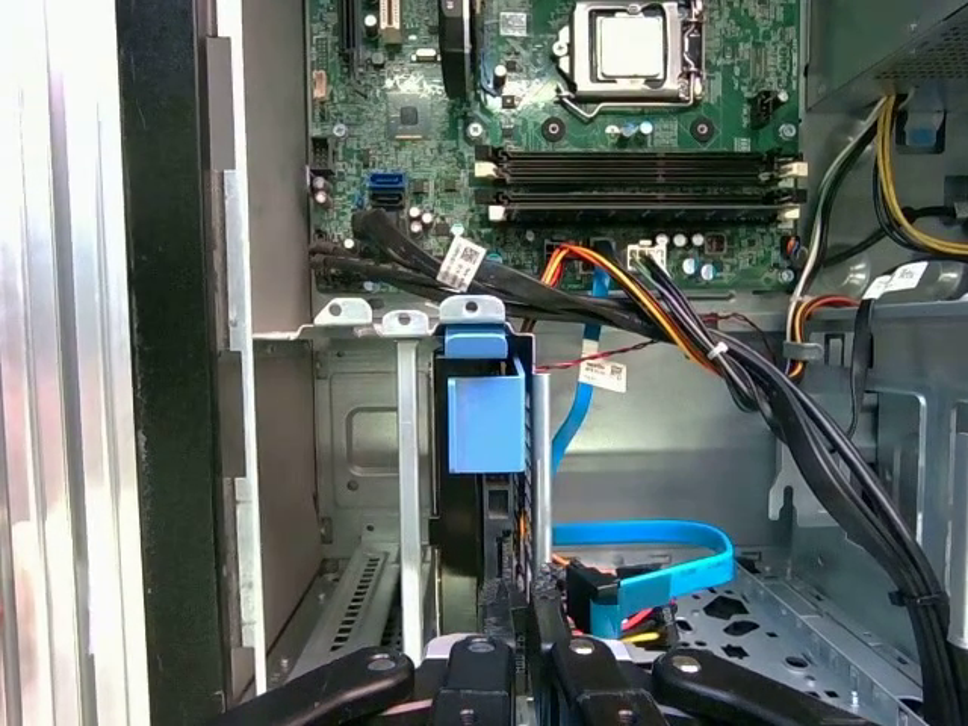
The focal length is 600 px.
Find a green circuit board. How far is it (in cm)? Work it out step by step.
Position in the image: (750, 37)
Endpoints: (313, 136), (797, 136)
Apparent size = 797 − 313 = 484 px
True size ≈ 23.8 cm
Depth = focal length × true size ÷ apparent size = 600 × 23.8 ÷ 484 = 29.5 cm
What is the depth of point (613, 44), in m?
0.289
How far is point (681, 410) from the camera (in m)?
0.324
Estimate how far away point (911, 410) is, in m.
0.293
